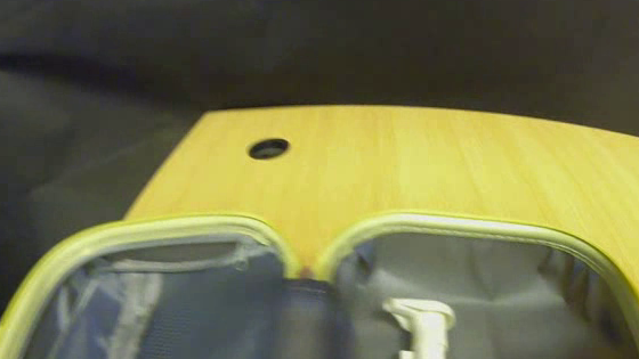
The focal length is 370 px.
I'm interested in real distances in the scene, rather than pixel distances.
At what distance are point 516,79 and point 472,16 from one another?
0.131m

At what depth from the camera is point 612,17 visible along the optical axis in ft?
1.140

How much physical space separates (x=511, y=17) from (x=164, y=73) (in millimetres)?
501

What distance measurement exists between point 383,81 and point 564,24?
283 mm

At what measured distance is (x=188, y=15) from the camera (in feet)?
1.474

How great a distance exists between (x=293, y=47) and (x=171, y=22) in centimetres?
18.7

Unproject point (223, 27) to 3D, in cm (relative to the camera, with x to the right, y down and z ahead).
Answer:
(-14.0, -24.8, 46.6)

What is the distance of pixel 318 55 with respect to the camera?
494mm

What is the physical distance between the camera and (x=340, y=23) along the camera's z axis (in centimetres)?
45.3

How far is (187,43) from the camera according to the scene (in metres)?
0.485

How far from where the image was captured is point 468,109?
52.8cm

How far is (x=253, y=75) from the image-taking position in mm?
526

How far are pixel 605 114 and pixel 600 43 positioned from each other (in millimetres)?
154

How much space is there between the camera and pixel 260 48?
0.490m

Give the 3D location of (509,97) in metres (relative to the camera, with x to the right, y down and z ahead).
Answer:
(0.281, -0.158, 0.498)

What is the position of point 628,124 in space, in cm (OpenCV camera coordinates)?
(52.6, -14.9, 47.1)

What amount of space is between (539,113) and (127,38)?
65.1 cm

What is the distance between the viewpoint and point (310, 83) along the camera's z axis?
0.532 meters
